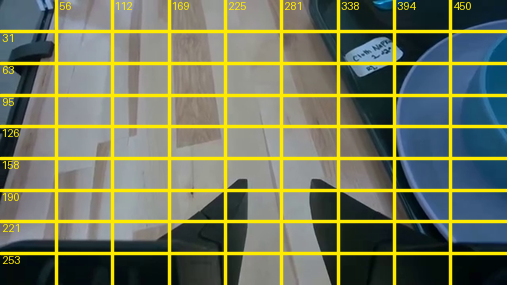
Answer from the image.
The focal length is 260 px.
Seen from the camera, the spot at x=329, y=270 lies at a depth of three inches.
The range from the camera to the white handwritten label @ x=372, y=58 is ten inches.
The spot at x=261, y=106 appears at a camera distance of eleven inches.
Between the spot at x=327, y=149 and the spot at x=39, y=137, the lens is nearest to the spot at x=327, y=149.
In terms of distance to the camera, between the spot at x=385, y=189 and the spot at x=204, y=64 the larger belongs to the spot at x=204, y=64.
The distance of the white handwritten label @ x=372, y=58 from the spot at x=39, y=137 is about fifteen inches.
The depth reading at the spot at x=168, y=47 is thirteen inches.
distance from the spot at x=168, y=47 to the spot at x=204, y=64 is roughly three inches
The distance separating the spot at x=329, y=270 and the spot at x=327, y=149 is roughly six inches.
